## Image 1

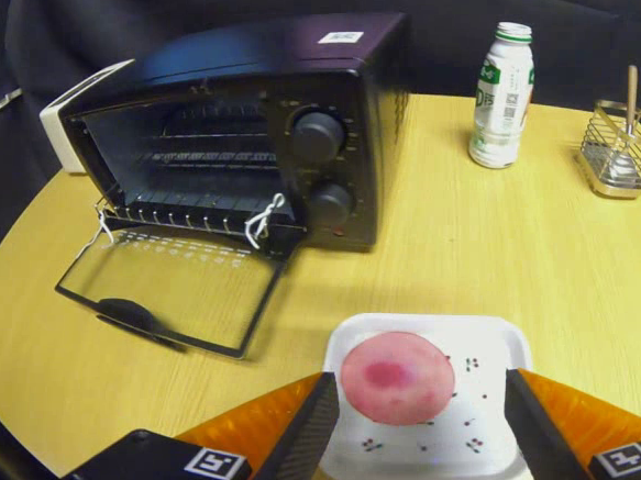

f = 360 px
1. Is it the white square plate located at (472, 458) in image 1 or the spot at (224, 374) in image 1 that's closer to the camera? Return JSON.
{"result": "white square plate located at (472, 458) in image 1"}
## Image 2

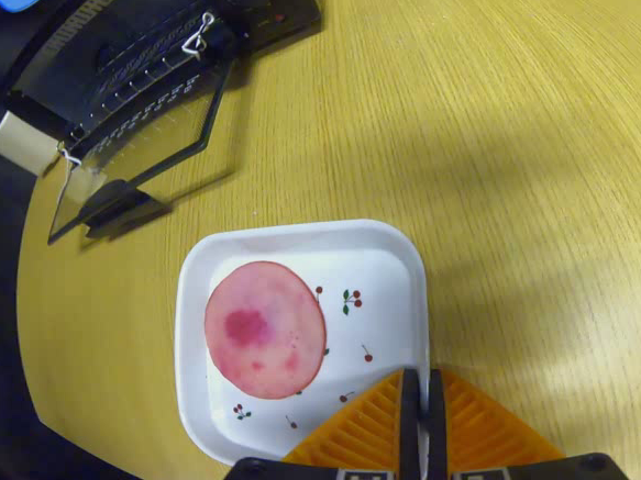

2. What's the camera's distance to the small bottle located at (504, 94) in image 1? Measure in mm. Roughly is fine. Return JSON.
{"result_mm": 324}
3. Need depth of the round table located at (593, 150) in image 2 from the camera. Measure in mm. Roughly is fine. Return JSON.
{"result_mm": 142}
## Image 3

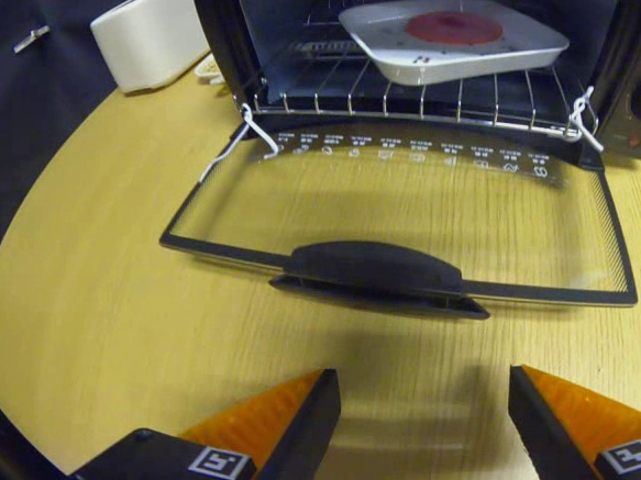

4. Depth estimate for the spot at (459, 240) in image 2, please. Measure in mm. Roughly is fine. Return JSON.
{"result_mm": 166}
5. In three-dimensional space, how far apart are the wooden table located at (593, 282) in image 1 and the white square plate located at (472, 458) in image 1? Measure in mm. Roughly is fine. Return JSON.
{"result_mm": 214}
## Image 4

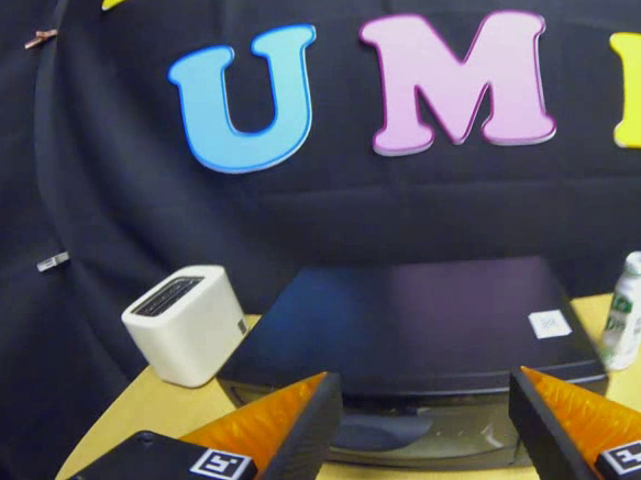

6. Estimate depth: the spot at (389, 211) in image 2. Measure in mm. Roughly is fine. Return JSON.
{"result_mm": 189}
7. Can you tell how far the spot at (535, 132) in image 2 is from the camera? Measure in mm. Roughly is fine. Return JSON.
{"result_mm": 161}
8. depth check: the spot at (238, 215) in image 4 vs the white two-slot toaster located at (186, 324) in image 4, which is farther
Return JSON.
{"result": "spot at (238, 215) in image 4"}
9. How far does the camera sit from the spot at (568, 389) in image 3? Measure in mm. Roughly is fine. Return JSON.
{"result_mm": 99}
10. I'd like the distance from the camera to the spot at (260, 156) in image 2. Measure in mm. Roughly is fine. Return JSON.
{"result_mm": 253}
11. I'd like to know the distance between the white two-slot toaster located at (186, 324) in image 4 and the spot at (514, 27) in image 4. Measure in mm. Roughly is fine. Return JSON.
{"result_mm": 623}
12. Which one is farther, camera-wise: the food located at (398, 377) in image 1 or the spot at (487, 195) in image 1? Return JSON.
{"result": "spot at (487, 195) in image 1"}
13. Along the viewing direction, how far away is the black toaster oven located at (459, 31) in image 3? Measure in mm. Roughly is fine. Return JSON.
{"result_mm": 193}
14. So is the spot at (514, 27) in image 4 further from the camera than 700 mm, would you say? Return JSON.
{"result": false}
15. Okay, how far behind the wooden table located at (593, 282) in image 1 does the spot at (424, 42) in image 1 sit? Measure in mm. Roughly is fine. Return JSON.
{"result_mm": 320}
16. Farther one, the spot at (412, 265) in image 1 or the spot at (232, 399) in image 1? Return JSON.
{"result": "spot at (412, 265) in image 1"}
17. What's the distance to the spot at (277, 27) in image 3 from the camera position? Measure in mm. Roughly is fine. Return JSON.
{"result_mm": 227}
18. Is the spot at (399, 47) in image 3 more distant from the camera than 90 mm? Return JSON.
{"result": true}
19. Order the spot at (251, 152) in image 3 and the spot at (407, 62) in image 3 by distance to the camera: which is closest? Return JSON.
{"result": "spot at (407, 62) in image 3"}
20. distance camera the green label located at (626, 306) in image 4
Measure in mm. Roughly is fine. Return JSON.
{"result_mm": 255}
